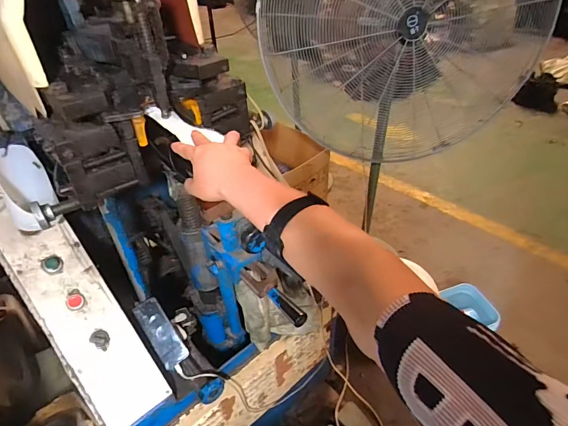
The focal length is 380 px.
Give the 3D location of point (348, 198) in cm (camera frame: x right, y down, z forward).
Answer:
(41.0, -9.2, 235.5)

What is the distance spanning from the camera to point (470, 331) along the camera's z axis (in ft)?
0.881

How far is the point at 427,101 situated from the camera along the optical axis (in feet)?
3.684

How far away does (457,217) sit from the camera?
7.005 feet

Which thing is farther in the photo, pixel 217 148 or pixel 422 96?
pixel 422 96

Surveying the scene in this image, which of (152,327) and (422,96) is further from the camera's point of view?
(422,96)

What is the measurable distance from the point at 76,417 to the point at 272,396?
517 millimetres

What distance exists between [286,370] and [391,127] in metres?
0.845

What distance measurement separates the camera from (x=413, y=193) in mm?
2295

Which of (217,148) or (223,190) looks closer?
(223,190)

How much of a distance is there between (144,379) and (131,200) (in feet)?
1.469

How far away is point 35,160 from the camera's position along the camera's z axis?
740mm

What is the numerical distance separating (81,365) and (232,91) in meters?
0.613

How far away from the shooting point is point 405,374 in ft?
0.874

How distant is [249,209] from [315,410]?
110.3 centimetres

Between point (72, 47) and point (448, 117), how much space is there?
3.161ft

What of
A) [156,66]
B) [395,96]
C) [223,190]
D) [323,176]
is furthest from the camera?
[323,176]

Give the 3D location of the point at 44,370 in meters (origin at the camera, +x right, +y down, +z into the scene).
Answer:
(-0.764, 0.503, 1.218)

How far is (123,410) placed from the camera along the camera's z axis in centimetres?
74.1

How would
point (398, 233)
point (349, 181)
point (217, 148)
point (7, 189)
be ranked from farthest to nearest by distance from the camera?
point (349, 181) → point (398, 233) → point (7, 189) → point (217, 148)

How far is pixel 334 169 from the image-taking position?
2.687 meters

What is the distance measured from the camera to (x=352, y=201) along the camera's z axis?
2348mm

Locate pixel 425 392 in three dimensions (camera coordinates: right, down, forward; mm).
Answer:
(95, 120, 249)
